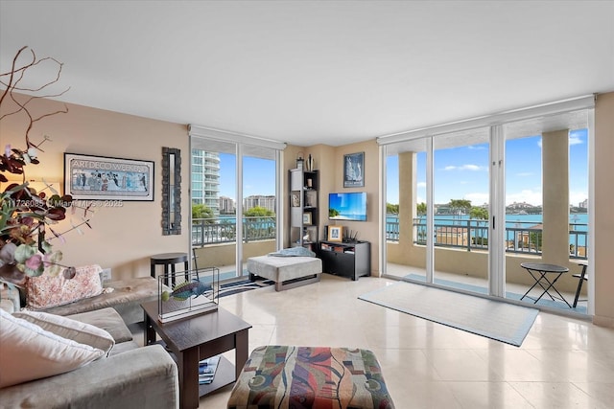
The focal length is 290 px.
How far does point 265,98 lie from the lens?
10.5ft

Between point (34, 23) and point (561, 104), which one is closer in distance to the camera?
point (34, 23)

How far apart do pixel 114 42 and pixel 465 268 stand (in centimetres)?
524

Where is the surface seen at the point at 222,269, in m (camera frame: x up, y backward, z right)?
(-1.10, -4.85, -1.43)

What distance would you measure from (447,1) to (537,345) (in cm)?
294

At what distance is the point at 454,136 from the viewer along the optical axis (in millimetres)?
4285

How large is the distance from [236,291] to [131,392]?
117 inches

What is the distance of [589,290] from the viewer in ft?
10.4

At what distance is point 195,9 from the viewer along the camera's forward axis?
5.84 feet

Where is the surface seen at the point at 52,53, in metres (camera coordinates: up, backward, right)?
(1.20, -2.27, -2.01)

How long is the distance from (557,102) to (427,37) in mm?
2311

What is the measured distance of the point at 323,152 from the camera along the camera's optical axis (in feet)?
18.3

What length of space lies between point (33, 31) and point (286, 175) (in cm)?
389

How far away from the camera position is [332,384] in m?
1.39

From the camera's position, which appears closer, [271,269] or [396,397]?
[396,397]

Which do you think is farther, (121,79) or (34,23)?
(121,79)

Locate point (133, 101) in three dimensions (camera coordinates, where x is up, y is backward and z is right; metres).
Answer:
(1.17, -3.26, -1.96)

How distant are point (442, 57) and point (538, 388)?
2.55 meters

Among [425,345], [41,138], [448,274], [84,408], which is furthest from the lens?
[448,274]

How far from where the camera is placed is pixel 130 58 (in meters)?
2.36

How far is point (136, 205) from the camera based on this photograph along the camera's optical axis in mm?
3795

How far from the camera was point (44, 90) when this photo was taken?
9.87ft

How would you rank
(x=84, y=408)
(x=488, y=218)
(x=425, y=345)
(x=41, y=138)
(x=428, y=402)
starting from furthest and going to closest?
(x=488, y=218) → (x=41, y=138) → (x=425, y=345) → (x=428, y=402) → (x=84, y=408)
